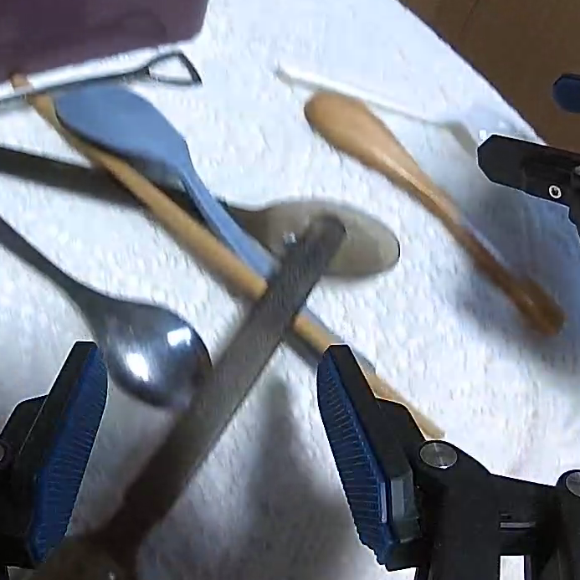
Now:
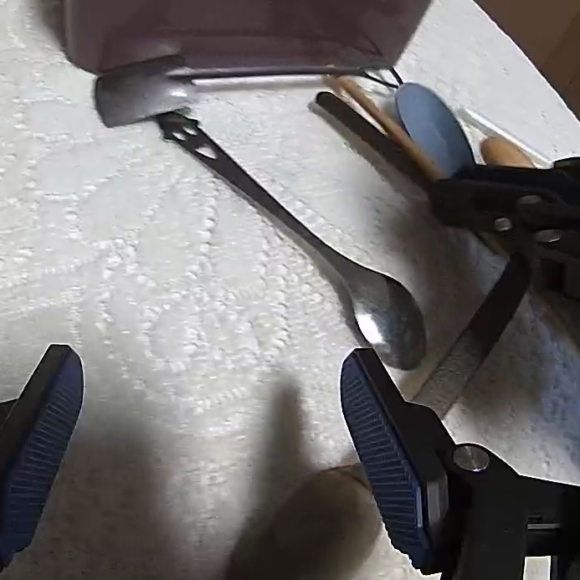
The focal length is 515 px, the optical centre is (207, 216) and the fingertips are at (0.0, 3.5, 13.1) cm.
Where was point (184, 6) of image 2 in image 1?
out of view
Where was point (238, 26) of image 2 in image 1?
out of view
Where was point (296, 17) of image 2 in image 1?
[57, 16]
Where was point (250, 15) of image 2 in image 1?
[3, 27]
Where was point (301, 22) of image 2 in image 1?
[63, 19]
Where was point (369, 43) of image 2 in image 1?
[150, 23]
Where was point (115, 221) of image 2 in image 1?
out of view
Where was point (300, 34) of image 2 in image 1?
[64, 33]
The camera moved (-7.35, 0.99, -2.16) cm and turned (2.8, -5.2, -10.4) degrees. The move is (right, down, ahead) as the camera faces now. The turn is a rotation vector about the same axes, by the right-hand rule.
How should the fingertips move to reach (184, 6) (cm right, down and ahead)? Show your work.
In image 1: out of view, so can't triangulate
Estimated depth ≈ 19.9 cm
Right of the camera ≈ -1.0 cm
Down from the camera ≈ -8.6 cm
Offset = (right, down, depth) - fingertips = (-1.0, -8.6, 19.9) - (0.0, 3.5, 13.1) = (-1.0, -12.1, 6.8) cm
Would the fingertips close on that exact spot? no
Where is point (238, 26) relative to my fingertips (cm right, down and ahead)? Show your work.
In image 1: out of view, so can't triangulate
Estimated depth ≈ 21.5 cm
Right of the camera ≈ 1.3 cm
Down from the camera ≈ -8.3 cm
Offset = (right, down, depth) - fingertips = (1.3, -8.3, 21.5) - (0.0, 3.5, 13.1) = (1.3, -11.8, 8.4) cm
Would the fingertips close on that exact spot? no
